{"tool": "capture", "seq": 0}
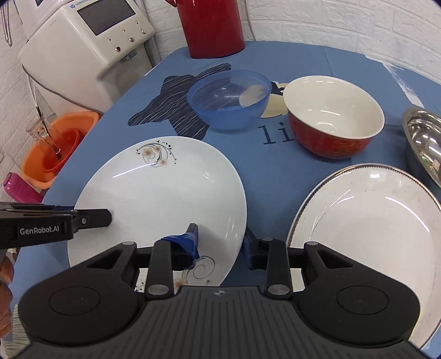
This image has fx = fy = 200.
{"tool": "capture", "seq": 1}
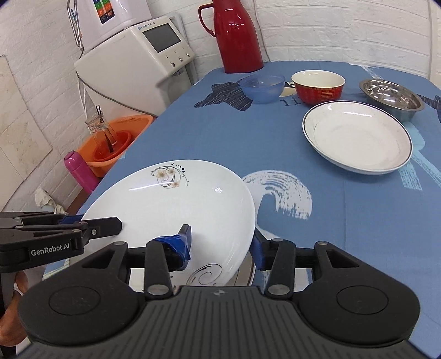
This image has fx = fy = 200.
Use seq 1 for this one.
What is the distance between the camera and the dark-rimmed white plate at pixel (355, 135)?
0.267 m

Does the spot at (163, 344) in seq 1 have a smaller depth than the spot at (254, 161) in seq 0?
Yes

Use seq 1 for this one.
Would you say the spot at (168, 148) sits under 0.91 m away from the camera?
Yes

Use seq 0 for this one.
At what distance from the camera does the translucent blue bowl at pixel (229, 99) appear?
0.284 m

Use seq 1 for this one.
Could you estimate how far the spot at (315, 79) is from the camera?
0.369 m

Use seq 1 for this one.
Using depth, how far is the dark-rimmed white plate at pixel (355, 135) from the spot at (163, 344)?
0.340 m

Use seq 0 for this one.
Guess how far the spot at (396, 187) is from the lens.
0.139 m

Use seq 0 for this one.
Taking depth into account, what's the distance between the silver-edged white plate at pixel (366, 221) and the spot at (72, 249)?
0.256 m

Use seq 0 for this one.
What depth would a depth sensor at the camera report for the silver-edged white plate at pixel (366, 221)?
0.144 m

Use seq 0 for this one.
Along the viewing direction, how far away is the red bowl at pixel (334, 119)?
0.212 m

